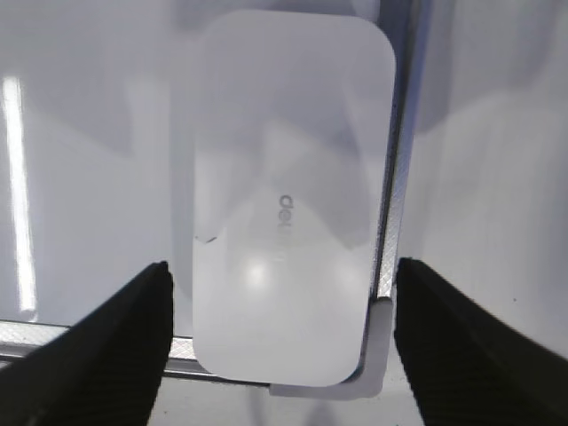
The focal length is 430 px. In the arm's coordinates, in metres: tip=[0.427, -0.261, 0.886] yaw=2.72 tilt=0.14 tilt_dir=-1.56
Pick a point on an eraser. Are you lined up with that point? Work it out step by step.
Eraser: at (288, 204)
Spot straight below the gripper: (285, 247)
Offset right in the image ≈ 0.001 m
Offset up in the image ≈ 0.015 m
Image right, in the arm's axes = (cos(yaw), sin(yaw)) = (cos(2.72), sin(2.72)) = (-0.912, 0.409)
Image up, in the arm's axes = (-sin(yaw), cos(yaw)) = (-0.409, -0.912)
Move = offset right * image right + offset up * image up = 0.001 * (-0.912, 0.409) + 0.015 * (-0.409, -0.912) = (-0.007, -0.013) m
Target = tip + move = (0.427, -0.261) + (-0.007, -0.013) = (0.420, -0.274) m
Length of the move = sqrt((-0.007)^2 + (-0.013)^2) = 0.015 m
Lined up (within 0.02 m)? 0.015 < 0.02, so yes
